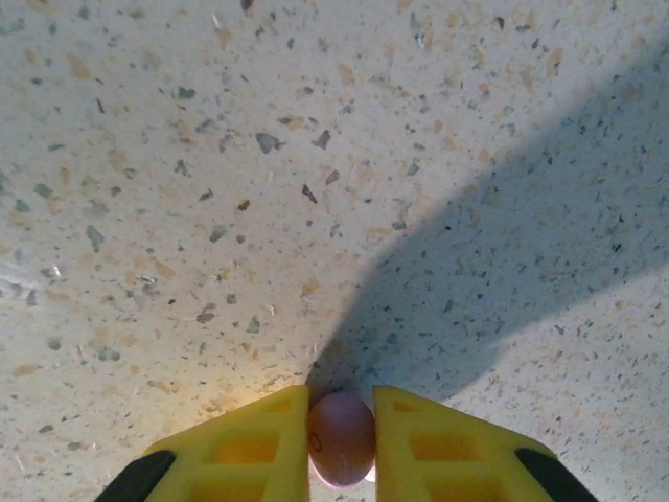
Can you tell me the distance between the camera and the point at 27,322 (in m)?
0.068

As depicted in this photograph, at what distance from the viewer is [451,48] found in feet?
0.245

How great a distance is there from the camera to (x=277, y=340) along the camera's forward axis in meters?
0.085

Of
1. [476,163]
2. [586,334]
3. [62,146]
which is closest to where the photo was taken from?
[62,146]

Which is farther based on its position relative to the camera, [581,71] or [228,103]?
[581,71]

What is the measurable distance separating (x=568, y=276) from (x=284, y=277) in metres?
0.077

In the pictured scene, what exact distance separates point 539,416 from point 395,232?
0.286ft

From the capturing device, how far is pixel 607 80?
0.089m

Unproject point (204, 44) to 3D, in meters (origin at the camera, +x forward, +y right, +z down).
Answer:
(0.062, -0.020, -0.032)

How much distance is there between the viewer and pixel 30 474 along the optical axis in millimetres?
78

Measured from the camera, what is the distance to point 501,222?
3.69 inches

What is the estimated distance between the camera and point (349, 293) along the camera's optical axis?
0.087m

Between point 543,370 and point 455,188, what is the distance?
0.225ft

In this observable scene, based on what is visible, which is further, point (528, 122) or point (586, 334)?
point (586, 334)

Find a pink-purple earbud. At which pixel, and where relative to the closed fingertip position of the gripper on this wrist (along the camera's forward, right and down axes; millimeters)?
(342, 440), offset (-9, 0, 4)

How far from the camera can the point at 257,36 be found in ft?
0.209

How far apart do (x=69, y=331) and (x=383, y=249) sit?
0.060 meters

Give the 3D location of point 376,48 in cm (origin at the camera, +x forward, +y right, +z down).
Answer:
(7.0, 0.7, -3.6)
